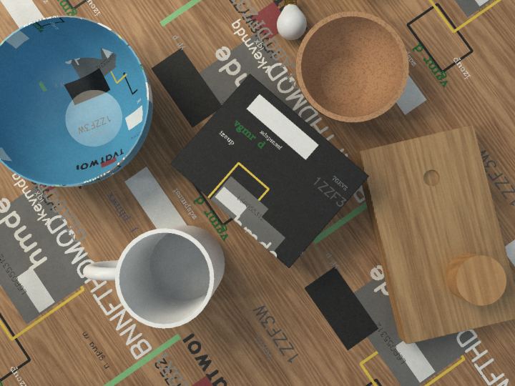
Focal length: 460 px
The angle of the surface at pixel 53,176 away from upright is 24 deg.
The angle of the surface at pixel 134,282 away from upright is 0 deg.
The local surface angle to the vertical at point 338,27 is 20 deg.
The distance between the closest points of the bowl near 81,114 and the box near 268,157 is 2.8 centimeters.
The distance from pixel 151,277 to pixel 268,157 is 15.5 centimeters.
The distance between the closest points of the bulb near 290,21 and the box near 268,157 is 5.5 centimeters.
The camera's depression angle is 87 deg.
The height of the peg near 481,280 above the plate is 2.2 centimeters.
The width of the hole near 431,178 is 1.4 centimeters.
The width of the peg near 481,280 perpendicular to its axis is 4.1 centimeters.
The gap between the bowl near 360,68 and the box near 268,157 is 1.5 centimeters.
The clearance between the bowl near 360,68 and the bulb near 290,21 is 1.7 centimeters.
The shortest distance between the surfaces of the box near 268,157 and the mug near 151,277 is 2.6 centimeters.
